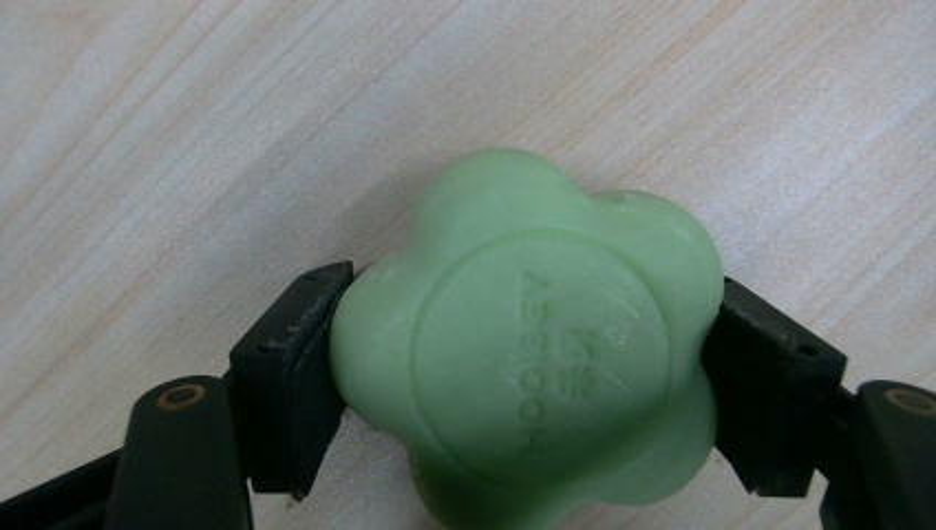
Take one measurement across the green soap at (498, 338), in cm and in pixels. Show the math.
Actual size ≈ 5.7 cm
Edge pixels: (332, 338), (703, 338)
Size in pixels = 703 − 332 = 371 px
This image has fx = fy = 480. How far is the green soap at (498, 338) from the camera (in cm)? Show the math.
Depth = focal length × actual size / size in pixels = 480 × 5.7 / 371 = 7.4 cm
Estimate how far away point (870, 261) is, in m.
0.10
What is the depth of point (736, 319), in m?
0.08
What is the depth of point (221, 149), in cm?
10.3
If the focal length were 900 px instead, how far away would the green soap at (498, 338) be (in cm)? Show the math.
Depth = focal length × actual size / size in pixels = 900 × 5.7 / 371 = 13.8 cm
